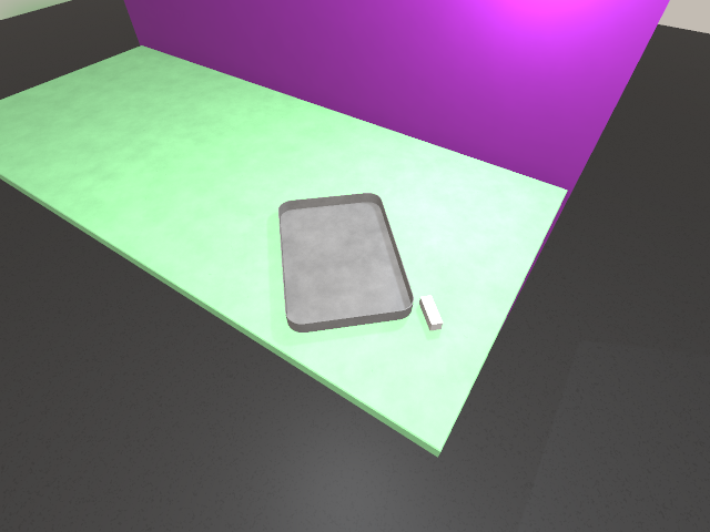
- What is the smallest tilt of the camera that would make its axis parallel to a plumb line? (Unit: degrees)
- 41°
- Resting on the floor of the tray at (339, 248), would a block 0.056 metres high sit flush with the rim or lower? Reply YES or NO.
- NO
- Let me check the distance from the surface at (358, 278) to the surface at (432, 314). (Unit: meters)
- 0.171 metres
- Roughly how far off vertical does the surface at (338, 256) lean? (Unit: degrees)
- 90°
